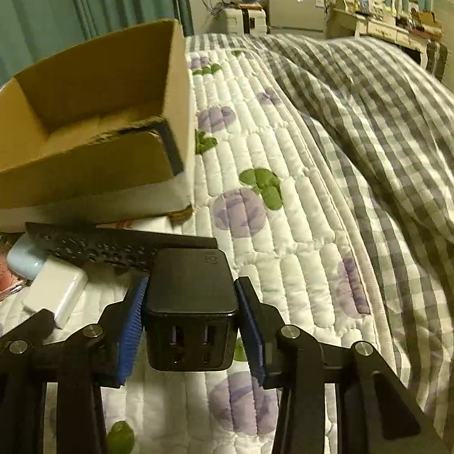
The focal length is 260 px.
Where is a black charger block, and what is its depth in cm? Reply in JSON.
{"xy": [192, 302], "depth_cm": 9.7}
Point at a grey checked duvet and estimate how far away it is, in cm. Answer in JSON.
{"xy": [400, 153], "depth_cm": 15.6}
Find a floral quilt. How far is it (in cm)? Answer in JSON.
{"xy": [275, 194], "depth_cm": 20.2}
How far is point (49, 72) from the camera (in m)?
0.248
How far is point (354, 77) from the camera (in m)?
0.213
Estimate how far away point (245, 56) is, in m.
0.345
